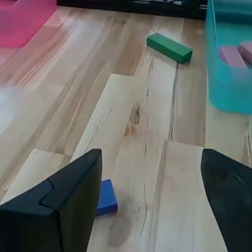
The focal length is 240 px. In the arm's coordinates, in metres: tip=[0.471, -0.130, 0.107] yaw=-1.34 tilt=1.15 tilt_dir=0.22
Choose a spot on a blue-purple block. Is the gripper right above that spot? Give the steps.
Blue-purple block: pixel (106, 198)
Where the gripper would land: (143, 249)
Gap right in the image ≈ -0.032 m
Gap up in the image ≈ 0.036 m
Image right, in the arm's axes = (cos(yaw), sin(yaw)) = (cos(-1.34), sin(-1.34)) = (0.229, -0.973)
Image up, in the arm's axes = (-sin(yaw), cos(yaw)) = (0.973, 0.229)
Move = gap right × image right + gap up × image up = -0.032 × (0.229, -0.973) + 0.036 × (0.973, 0.229) = (0.028, 0.039) m
Goal = tip + move = (0.471, -0.130) + (0.028, 0.039) = (0.499, -0.091) m
Length of the move = √(0.028² + 0.039²) = 0.048 m
Lined up (within 0.02 m)? 0.048 ≥ 0.02, so no
